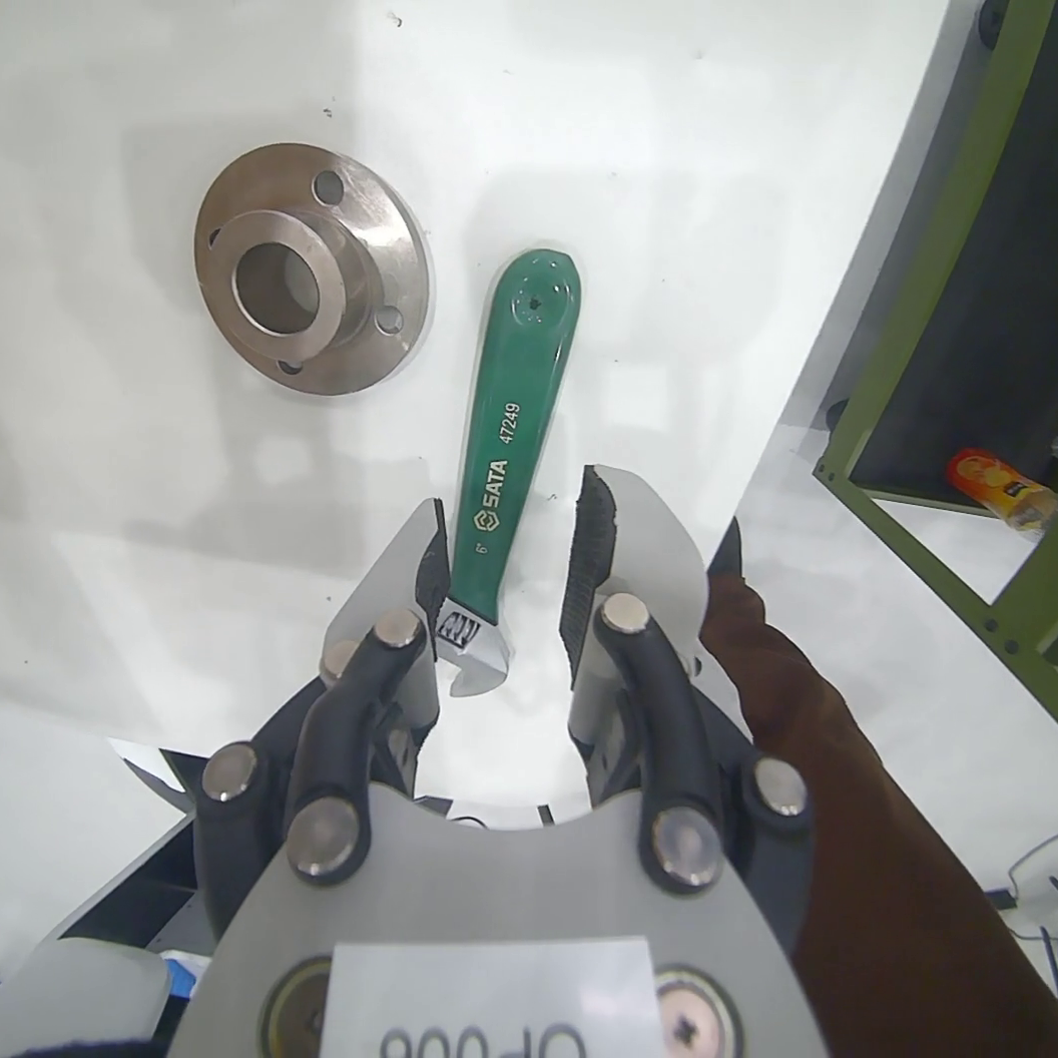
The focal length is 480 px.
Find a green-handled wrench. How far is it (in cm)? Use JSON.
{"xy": [507, 429], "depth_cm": 12.6}
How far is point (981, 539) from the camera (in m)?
0.845
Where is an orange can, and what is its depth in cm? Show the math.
Pixel: (1002, 487)
Opposite edges: (988, 510), (1014, 467)
Apparent span = √((1014 − 988)² + (510 − 467)²) = 50 px
Physical span ≈ 6.3 cm
Distance from the camera = focal length × physical span ÷ apparent span = 480 × 6.3 ÷ 50 = 60.5 cm
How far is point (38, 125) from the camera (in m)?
0.103
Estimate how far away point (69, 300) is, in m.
0.126
